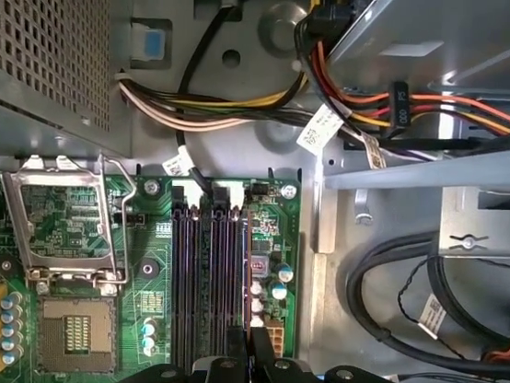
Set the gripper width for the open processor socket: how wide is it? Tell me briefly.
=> roughly 0.040 meters
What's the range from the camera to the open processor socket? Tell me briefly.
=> 0.195 meters or so.
